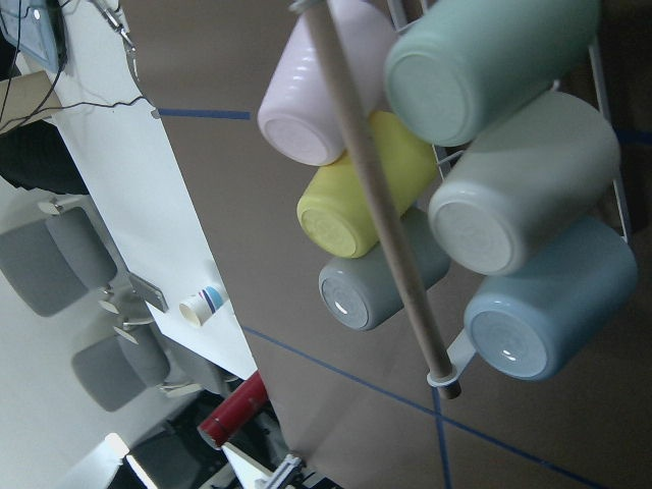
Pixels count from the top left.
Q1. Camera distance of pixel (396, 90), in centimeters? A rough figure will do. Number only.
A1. 23

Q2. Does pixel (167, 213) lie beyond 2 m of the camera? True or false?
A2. false

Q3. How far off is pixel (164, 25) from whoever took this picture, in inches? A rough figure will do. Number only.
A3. 24

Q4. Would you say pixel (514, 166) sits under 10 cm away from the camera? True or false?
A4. false

